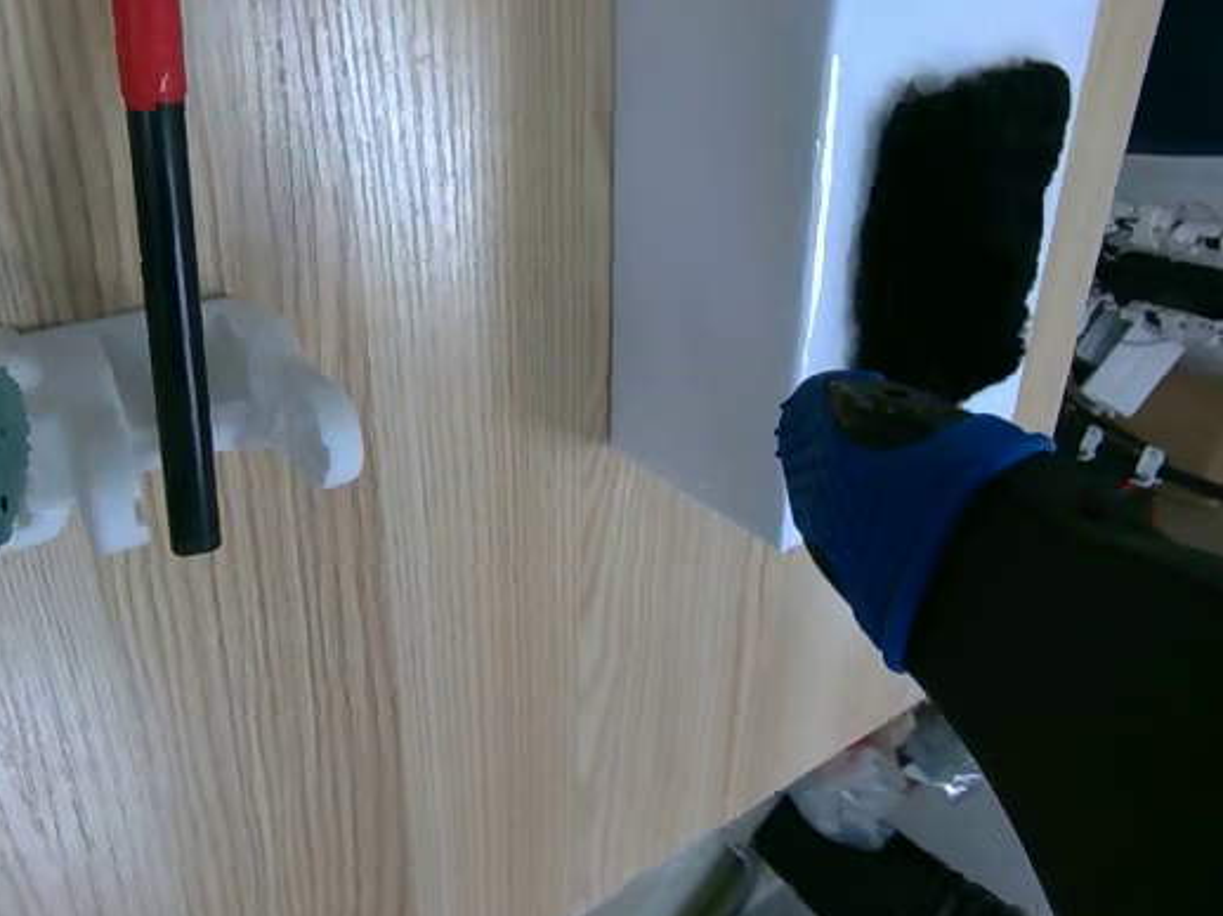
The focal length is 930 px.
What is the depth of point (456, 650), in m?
0.313
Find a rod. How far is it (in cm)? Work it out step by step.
Pixel: (157, 208)
Opposite edges: (132, 183), (188, 179)
Size in the image = √((188 - 132)² + (183 - 179)²) = 56 px
True size ≈ 1.1 cm
Depth = focal length · true size / size in the image = 930 · 1.1 / 56 = 18.3 cm
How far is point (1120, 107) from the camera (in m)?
0.403
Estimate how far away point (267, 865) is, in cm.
30.2
